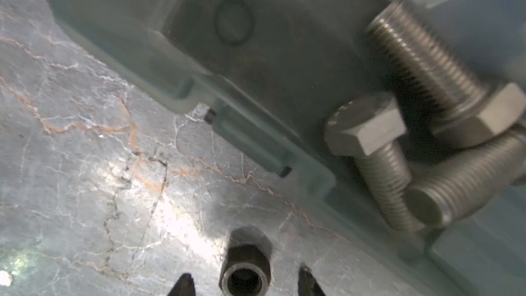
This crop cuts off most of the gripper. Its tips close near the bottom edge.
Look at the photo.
From this vantage point, how far off is the black nut at x=245, y=276? Tell me briefly. Roughly 11.4 cm from the viewpoint.
From this vantage point, how far off is the white fleck at x=4, y=278? Tell me briefly. 12.2 cm.
left or right of the jaws: the white fleck at x=4, y=278
Tell me briefly. Confirmed: left.
